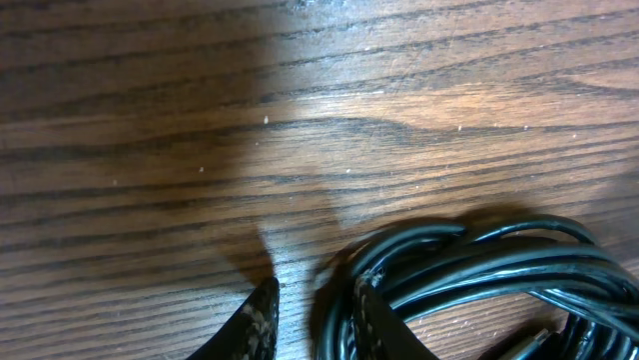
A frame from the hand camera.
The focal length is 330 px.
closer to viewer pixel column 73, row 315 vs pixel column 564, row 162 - Pixel column 73, row 315.
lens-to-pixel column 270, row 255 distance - 9.3 cm.
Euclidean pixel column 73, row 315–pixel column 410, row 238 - 9.6 cm.
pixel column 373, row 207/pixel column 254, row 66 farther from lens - Pixel column 373, row 207.
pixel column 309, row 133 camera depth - 8.1 cm.
